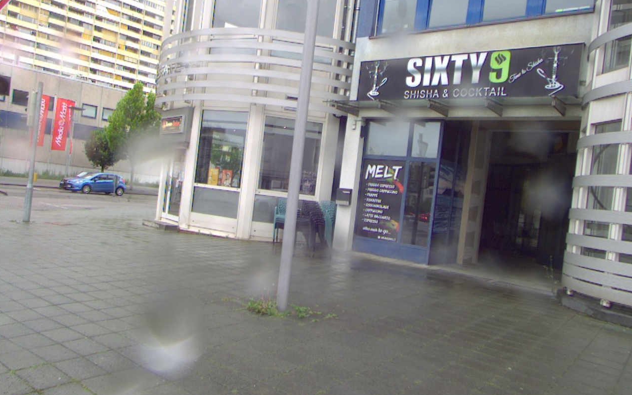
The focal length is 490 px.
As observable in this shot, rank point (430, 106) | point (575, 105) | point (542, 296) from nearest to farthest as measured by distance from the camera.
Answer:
point (542, 296), point (575, 105), point (430, 106)

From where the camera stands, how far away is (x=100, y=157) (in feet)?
169

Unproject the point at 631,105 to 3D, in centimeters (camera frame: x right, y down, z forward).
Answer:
(428, -120, 705)

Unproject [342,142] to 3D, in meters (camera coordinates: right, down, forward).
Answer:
(0.68, -1.39, 12.89)

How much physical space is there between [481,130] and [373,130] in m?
2.57

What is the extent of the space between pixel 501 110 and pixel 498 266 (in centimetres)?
472

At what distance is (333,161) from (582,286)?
259 inches

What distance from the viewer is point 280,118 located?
1246 centimetres

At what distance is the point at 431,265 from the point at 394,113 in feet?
10.7

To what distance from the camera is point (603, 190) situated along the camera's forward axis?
8.81 metres

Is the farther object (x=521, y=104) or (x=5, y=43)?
(x=521, y=104)

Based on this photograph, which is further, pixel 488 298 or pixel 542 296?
pixel 542 296

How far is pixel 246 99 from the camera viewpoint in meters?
11.9

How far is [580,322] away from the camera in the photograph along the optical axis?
6.91m

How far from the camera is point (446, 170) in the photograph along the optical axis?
36.4 ft

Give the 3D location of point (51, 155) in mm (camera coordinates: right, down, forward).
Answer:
(-29365, -4459, 52342)

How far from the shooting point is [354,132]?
465 inches

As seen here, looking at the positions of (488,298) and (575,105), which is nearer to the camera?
(488,298)

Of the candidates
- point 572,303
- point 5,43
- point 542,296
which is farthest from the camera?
point 542,296

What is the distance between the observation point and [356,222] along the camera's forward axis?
39.0ft

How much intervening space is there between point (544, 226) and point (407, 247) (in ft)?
19.9

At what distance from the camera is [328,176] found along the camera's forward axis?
12648 mm

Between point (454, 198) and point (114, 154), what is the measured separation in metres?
48.3
